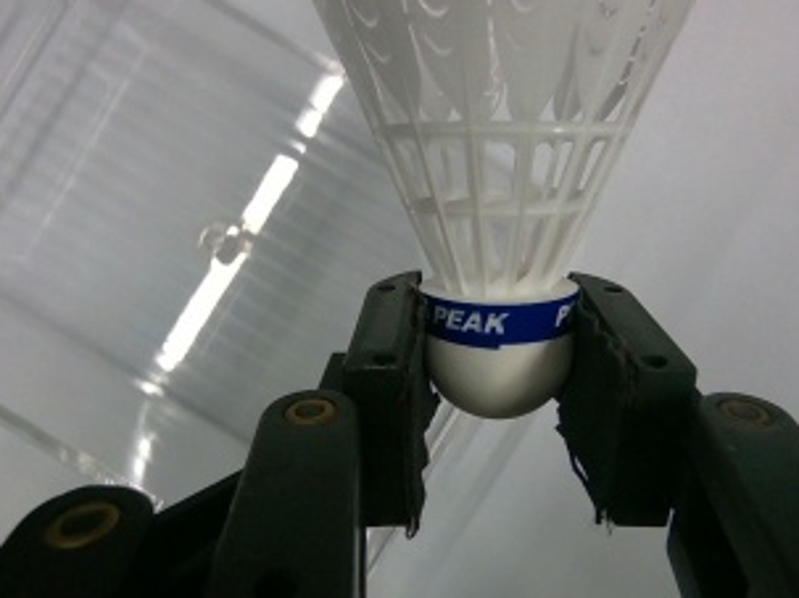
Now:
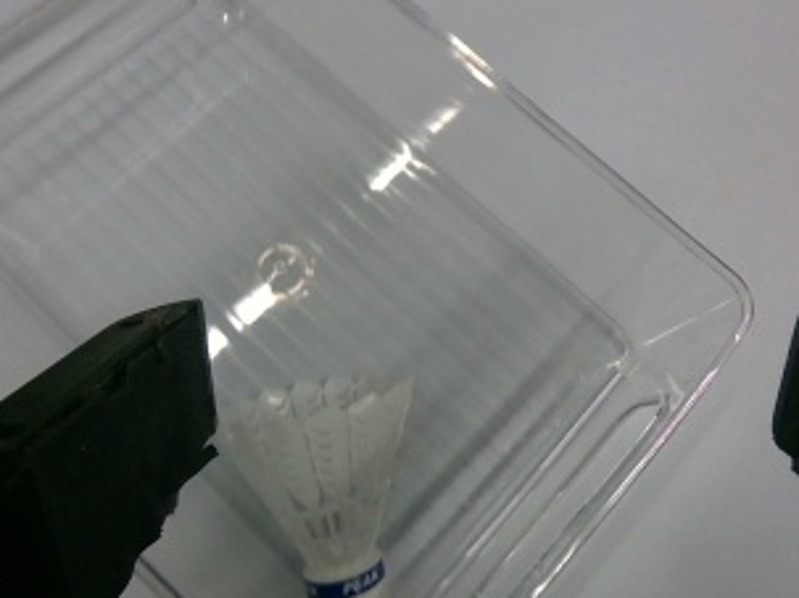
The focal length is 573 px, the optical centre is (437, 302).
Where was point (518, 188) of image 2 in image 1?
hidden
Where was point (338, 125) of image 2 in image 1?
[232, 97]
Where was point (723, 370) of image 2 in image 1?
[615, 243]
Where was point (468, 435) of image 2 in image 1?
hidden
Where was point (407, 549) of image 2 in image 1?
hidden
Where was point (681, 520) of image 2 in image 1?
hidden
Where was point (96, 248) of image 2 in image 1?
[65, 261]
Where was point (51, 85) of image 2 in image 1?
out of view
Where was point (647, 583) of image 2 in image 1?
hidden
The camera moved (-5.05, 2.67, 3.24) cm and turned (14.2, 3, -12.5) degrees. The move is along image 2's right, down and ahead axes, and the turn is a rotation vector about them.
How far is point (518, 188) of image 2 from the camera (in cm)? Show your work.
Match in image 1: hidden, so can't triangulate
Estimated depth ≈ 24.0 cm
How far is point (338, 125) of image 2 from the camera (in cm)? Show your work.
Match in image 1: (232, 97)
Lens distortion: small
Corrected for the turn = (232, 97) rotated by (-14.2, -3, 12.5) degrees = (244, 204)
Parallax in x = 244 - 338 = -94 px
Pixels from centre = 244 - 437 = -193 px
Depth = (focal length · move right - pixels from centre · move ahead) / parallax = (573 · (-5.05) - (-193) · 3.24) / (-94) = (-2893.65 - (-625.32)) / (-94) = -2268.33 / (-94) = 24.1 cm
